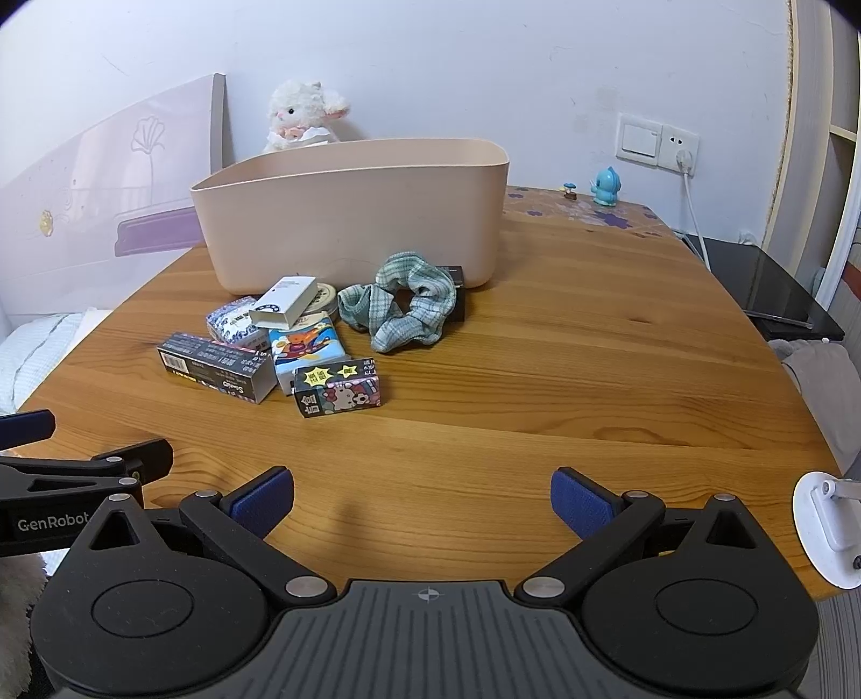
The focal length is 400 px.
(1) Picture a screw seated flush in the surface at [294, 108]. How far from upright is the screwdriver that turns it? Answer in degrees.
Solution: 75
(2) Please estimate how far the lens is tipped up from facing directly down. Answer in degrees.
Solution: 54
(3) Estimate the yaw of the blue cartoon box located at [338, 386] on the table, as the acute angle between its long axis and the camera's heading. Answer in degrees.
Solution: 78
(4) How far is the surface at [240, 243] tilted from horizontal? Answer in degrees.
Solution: 85
